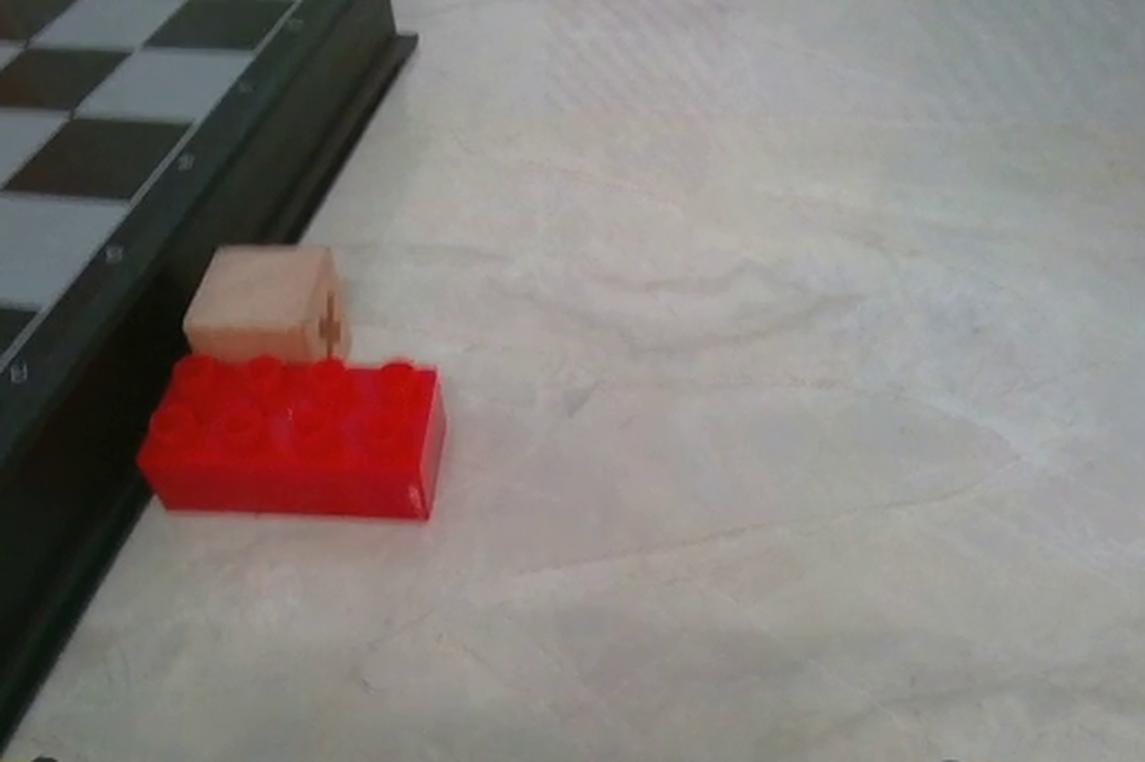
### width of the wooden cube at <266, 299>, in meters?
About 0.036 m.

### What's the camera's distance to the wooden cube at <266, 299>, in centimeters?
About 20.5 cm.

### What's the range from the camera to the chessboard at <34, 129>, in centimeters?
About 24.3 cm.

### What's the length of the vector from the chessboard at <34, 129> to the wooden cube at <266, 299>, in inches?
About 4.0 in.

